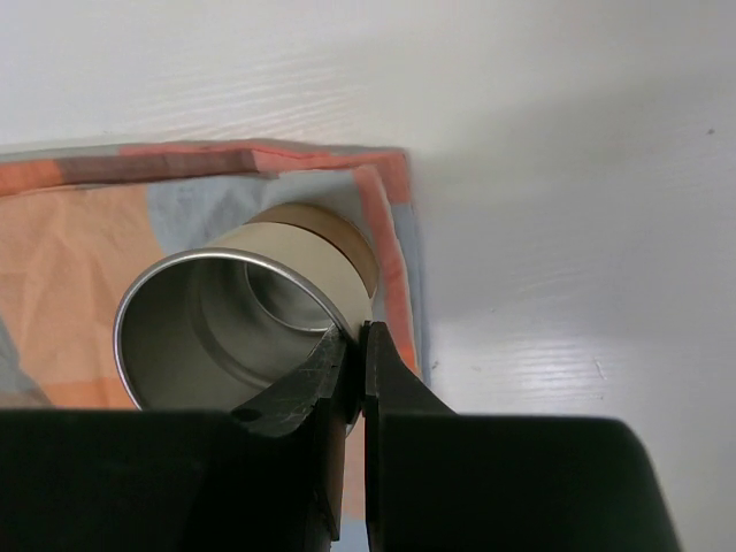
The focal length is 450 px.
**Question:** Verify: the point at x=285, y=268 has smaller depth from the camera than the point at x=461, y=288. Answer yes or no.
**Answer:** yes

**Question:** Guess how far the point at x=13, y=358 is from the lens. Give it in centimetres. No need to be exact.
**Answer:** 24

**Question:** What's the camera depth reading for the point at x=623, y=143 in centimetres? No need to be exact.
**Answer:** 19

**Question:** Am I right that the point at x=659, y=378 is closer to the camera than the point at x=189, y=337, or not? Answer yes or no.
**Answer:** no

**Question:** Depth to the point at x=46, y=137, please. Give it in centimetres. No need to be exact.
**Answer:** 22

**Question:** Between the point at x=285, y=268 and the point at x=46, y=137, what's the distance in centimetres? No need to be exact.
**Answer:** 18

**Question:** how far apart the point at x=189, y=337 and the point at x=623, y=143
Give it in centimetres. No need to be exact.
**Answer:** 19

